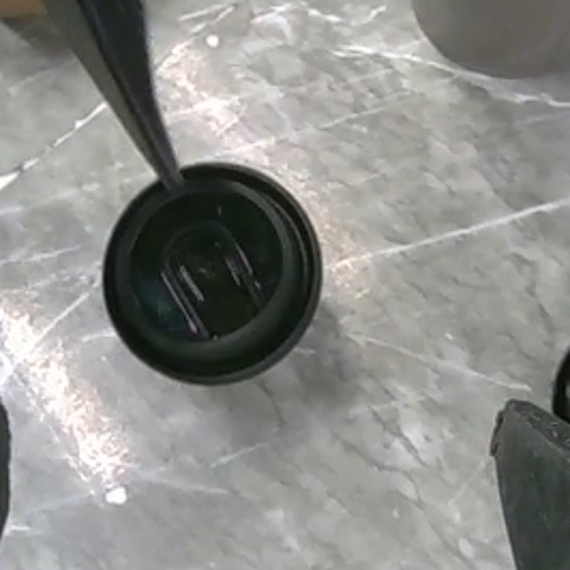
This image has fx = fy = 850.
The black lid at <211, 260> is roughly 3.3 inches across.
